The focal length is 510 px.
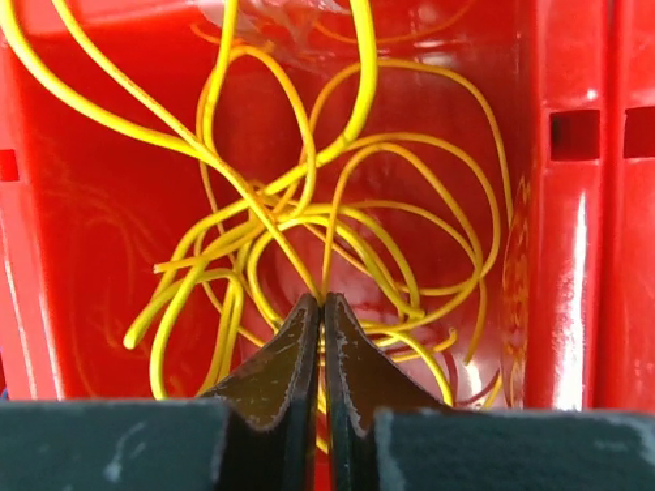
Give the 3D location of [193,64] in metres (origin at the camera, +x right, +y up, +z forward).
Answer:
(-0.034, 0.046, 0.129)

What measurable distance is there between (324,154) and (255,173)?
0.179ft

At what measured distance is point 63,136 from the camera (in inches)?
4.58

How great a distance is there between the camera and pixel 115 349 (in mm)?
133

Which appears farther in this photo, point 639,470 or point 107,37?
point 107,37

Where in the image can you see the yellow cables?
(350, 230)

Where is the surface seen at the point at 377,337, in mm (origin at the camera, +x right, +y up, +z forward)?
(16, -30, 168)

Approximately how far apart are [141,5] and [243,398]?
71mm

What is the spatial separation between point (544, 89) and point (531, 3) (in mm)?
13

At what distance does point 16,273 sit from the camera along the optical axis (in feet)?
0.381

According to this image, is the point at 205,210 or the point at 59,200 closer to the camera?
the point at 59,200

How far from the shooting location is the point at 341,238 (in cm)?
16.6

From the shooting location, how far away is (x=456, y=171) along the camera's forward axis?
150 millimetres

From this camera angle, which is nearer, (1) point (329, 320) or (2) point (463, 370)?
(1) point (329, 320)

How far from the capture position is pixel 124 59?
4.52 inches

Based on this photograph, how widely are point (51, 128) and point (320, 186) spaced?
0.078 meters

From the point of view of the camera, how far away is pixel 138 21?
9.4cm

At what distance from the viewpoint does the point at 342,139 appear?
10.9 cm
